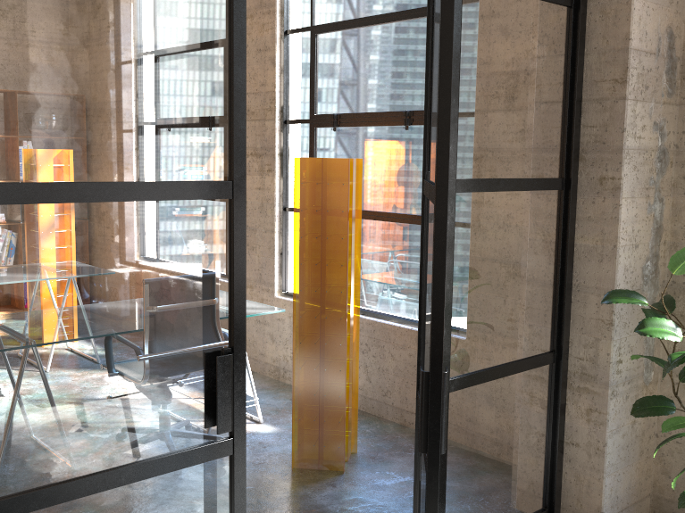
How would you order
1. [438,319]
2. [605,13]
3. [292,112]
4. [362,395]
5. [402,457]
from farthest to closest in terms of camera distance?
[292,112] → [362,395] → [402,457] → [605,13] → [438,319]

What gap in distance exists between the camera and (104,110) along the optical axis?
6.51ft

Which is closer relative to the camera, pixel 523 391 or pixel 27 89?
pixel 27 89

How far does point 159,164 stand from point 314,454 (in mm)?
2478

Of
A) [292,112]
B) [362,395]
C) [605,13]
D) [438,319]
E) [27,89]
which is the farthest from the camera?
[292,112]

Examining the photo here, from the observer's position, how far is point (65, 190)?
193 cm

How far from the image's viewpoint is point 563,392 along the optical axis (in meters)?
3.47

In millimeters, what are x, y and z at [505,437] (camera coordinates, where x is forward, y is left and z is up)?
(3276, -675, -753)

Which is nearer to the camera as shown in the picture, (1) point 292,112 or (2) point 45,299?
(2) point 45,299

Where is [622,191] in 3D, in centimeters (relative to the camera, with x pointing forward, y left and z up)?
(323, -115, 27)

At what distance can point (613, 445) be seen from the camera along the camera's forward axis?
3.41m

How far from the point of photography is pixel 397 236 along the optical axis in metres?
4.92

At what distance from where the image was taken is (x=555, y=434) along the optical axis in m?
3.50

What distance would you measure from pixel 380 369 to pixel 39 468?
3.21 metres

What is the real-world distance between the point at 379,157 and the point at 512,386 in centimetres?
214

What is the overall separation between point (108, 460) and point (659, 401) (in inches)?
82.6

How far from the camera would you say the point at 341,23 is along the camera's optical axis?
5.16 metres

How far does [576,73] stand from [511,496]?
1.80 metres

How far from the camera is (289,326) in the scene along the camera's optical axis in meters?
5.70

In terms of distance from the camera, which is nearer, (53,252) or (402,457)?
(53,252)

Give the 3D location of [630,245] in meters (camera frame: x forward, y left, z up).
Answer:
(3.32, -1.22, 0.05)

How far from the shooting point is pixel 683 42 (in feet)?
11.3

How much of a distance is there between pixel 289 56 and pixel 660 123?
2.94 meters
